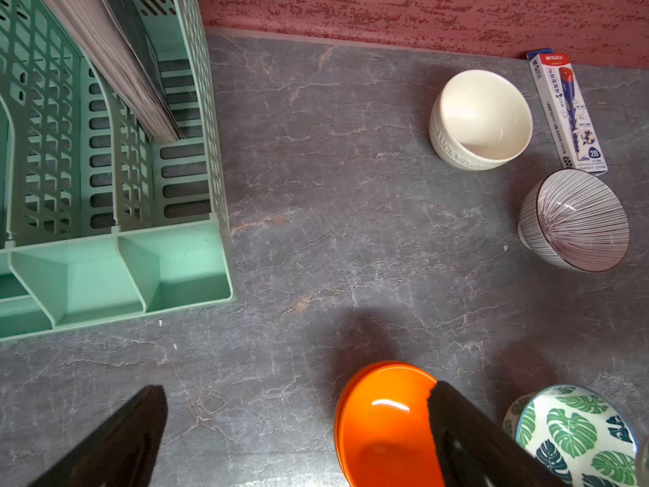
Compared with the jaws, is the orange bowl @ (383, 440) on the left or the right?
right
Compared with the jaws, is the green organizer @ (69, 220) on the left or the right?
left
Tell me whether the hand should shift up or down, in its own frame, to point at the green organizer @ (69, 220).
down
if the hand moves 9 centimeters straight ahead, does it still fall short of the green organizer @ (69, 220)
Yes.
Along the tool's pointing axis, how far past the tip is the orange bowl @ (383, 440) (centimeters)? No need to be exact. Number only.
10
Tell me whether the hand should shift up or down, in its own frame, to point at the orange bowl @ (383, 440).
down
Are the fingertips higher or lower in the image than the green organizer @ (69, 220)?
Lower.
